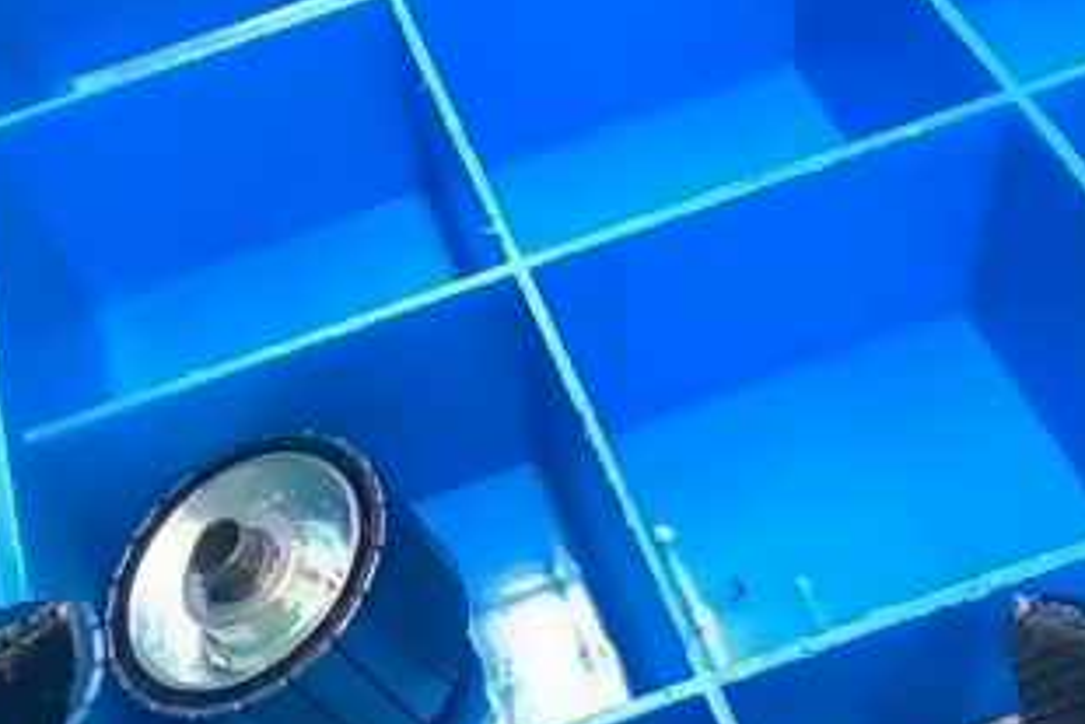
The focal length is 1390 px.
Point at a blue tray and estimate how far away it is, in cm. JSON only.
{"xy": [701, 103], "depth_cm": 19.7}
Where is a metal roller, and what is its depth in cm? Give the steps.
Position in the image: (288, 620)
Endpoints: (189, 723), (405, 507)
Size in the image = sqrt((405 - 189)**2 + (723 - 507)**2) = 305 px
Actual size ~ 3.1 cm
Distance = focal length * actual size / size in the image = 1390 * 3.1 / 305 = 14.1 cm
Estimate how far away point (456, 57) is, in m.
0.181
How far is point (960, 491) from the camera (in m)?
0.159
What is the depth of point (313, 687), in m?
0.136
